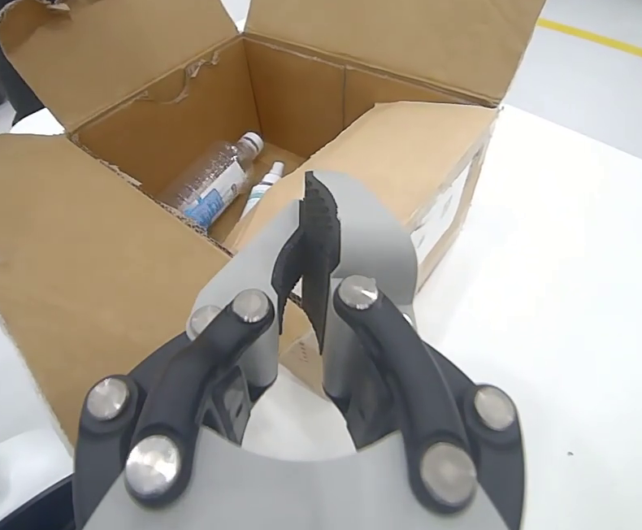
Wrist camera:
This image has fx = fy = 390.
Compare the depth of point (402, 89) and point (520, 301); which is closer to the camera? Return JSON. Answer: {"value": "point (402, 89)"}
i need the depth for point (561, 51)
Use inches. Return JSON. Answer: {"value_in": 67.4}
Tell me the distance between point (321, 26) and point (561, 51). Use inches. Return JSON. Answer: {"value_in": 75.4}
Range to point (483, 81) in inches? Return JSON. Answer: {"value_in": 11.2}
